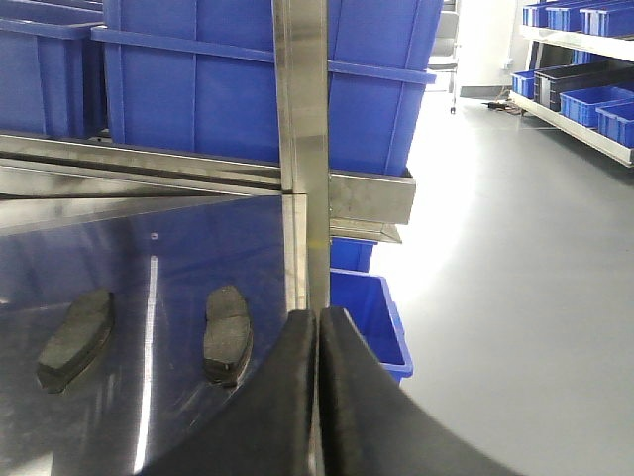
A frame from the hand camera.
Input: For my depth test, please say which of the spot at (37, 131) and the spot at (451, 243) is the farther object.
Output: the spot at (451, 243)
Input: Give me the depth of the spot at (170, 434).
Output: 29.9 cm
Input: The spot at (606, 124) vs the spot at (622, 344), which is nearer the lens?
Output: the spot at (622, 344)
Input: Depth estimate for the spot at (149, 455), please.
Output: 28.6 cm
